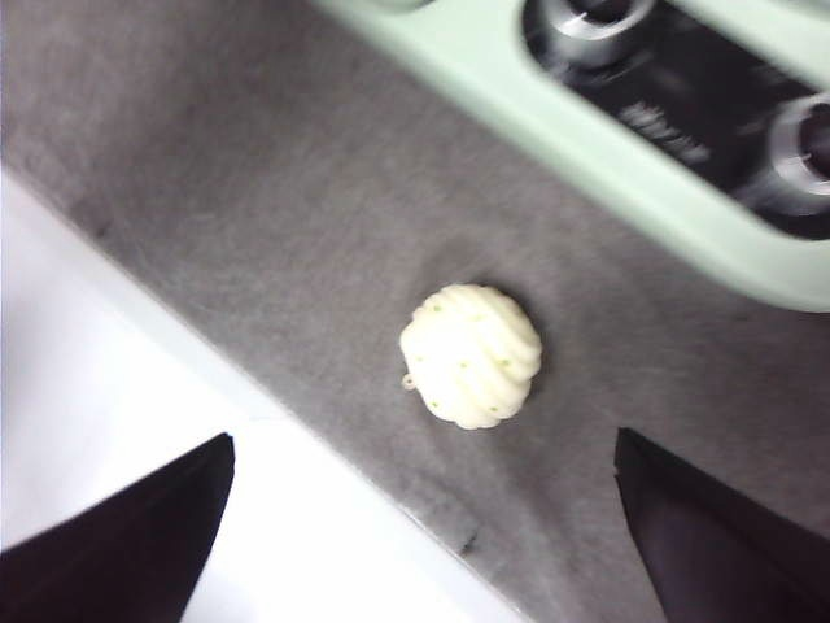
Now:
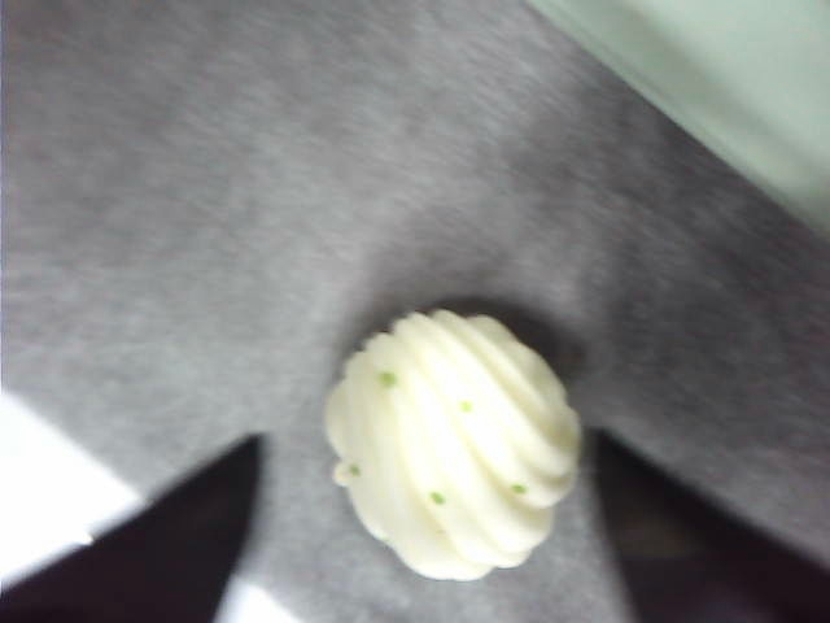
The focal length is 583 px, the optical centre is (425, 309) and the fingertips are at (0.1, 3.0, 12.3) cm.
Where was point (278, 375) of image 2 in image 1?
[370, 330]
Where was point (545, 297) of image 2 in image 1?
[522, 282]
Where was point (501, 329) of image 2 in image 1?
[497, 291]
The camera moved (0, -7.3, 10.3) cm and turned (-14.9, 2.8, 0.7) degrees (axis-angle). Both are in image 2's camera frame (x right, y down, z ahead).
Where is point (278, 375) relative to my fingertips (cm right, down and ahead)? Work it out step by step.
Match in image 1: (370, 330)
Lens distortion: small
Without the rotation = (370, 330) rotated by (14.9, -2.8, -0.7) degrees = (339, 177)
Parallax in y = 177 - 375 = -198 px
Pixels from centre = 177 - 309 = -132 px
Depth = (focal length * move down - pixels from centre * move ahead) / parallax = (583 * (-7.3) - (-132) * 10.3) / (-198) = (-4255.9 - (-1359.6)) / (-198) = -2896.3 / (-198) = 14.6 cm
Right of the camera = (x - centre x) * depth / focal length = (278 - 425) * 14.6 / 583 = -3.7 cm
Down from the camera = (y - centre y) * depth / focal length = (375 - 309) * 14.6 / 583 = 1.7 cm
From the fingertips = (right, down, depth) - fingertips = (-3.7, 1.7, 14.6) - (0.1, 3.0, 12.3) = (-3.8, -1.3, 2.3) cm
Would closing now pinch that exact spot? no
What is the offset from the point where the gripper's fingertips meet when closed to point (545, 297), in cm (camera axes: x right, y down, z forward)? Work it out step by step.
Match in image 1: (522, 282)
Lens distortion: small
Without the rotation = (522, 282) rotated by (14.9, -2.8, -0.7) degrees = (495, 124)
Parallax in y = 124 - 297 = -173 px
Pixels from centre = 124 - 309 = -185 px
Depth = (focal length * move down - pixels from centre * move ahead) / parallax = (583 * (-7.3) - (-185) * 10.3) / (-173) = (-4255.9 - (-1905.5)) / (-173) = -2350.4 / (-173) = 13.6 cm
Right of the camera = (x - centre x) * depth / focal length = (545 - 425) * 13.6 / 583 = 2.8 cm
Down from the camera = (y - centre y) * depth / focal length = (297 - 309) * 13.6 / 583 = -0.3 cm
From the fingertips = (right, down, depth) - fingertips = (2.8, -0.3, 13.6) - (0.1, 3.0, 12.3) = (2.7, -3.3, 1.3) cm
Would closing now pinch that exact spot? no
